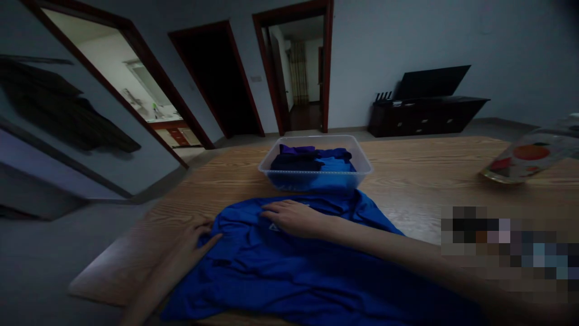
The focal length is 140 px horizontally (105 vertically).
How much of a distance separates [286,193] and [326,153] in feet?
0.82

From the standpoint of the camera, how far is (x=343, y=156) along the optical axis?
1.702 feet

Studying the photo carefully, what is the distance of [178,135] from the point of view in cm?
297.1

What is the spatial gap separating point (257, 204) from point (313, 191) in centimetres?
17.5

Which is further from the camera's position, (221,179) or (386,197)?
(221,179)

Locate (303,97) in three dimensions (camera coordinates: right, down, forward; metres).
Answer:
(0.750, -3.806, 6.175)

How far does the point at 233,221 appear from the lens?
36.4 cm

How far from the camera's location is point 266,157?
1.536 ft

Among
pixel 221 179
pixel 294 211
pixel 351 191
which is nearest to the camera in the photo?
pixel 294 211

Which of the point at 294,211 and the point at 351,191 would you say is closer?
the point at 294,211

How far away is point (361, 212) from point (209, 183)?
1.848 ft

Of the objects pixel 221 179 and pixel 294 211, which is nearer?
pixel 294 211

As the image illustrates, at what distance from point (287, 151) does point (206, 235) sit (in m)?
0.41

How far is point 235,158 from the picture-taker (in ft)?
2.47

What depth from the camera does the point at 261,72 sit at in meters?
2.07

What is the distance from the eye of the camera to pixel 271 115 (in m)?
2.55

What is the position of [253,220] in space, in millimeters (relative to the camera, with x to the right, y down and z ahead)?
(-87, 200, 361)

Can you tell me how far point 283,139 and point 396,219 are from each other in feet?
1.62

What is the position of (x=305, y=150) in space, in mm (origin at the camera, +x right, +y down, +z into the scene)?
(75, -63, 560)

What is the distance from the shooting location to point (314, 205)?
1.302 ft

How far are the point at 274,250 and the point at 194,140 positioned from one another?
3401 mm

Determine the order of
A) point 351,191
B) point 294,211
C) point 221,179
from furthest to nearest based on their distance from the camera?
point 221,179
point 351,191
point 294,211

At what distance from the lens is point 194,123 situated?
247.2 centimetres
